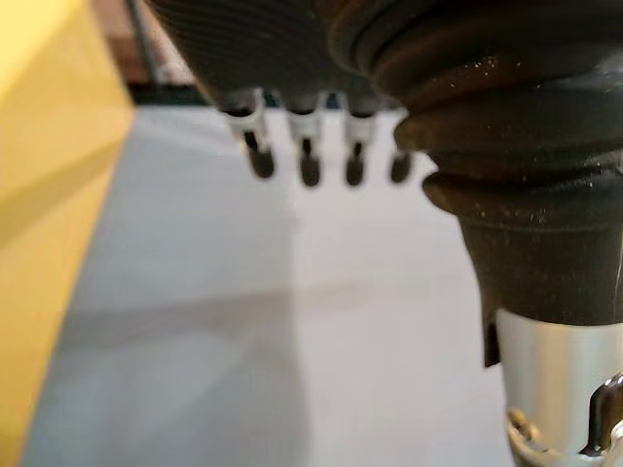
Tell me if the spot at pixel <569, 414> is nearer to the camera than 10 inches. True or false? True
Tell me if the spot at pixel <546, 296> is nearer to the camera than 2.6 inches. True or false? False
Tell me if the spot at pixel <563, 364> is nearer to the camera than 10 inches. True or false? True
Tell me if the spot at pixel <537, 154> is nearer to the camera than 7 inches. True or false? True
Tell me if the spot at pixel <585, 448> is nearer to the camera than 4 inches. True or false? False
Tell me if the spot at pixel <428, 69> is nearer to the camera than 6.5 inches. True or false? True
